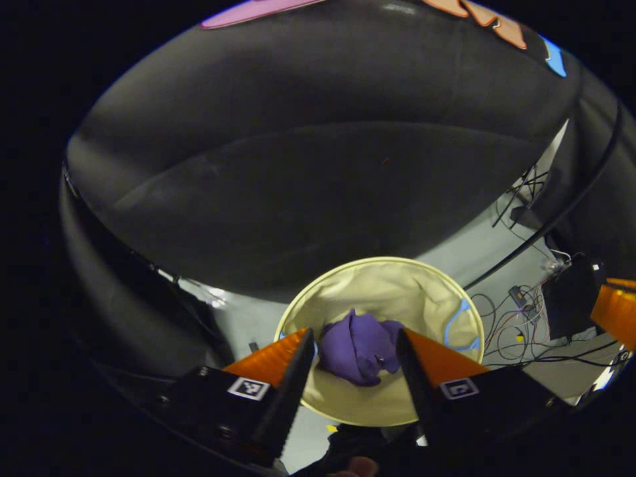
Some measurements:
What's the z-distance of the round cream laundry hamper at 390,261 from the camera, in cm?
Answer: 38.1 cm
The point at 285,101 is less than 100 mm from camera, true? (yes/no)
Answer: No
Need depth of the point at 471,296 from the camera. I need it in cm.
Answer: 66.0 cm
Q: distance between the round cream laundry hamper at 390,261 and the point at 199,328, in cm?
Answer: 62.2 cm
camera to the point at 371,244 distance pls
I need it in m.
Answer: 0.593 m
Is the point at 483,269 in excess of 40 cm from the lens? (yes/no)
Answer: Yes
